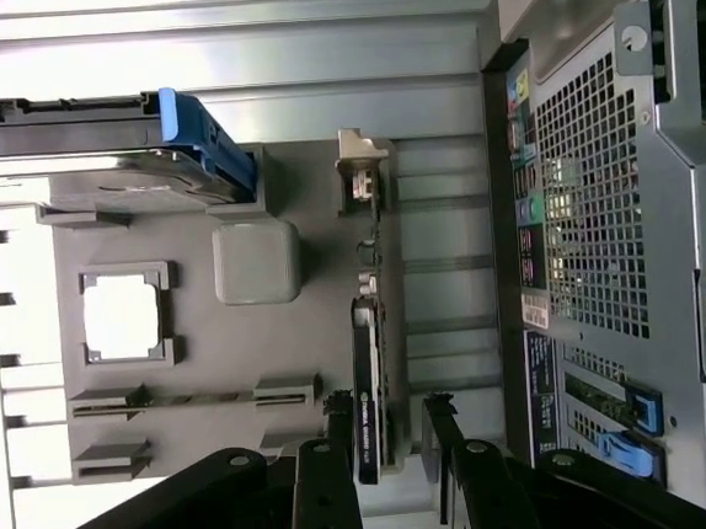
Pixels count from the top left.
which nearer the grey moulded parts tray @ x=303, y=337 or point x=646, y=132:
point x=646, y=132
distance camera to the ribbed aluminium table @ x=277, y=41 (meters):
0.312
true distance the ribbed aluminium table @ x=277, y=41 to the grey moulded parts tray @ x=303, y=337 (meters):
0.191
lens-to-point x=118, y=49 distance (meters):
0.313
point x=38, y=300 depth from viewpoint (meters):
0.315
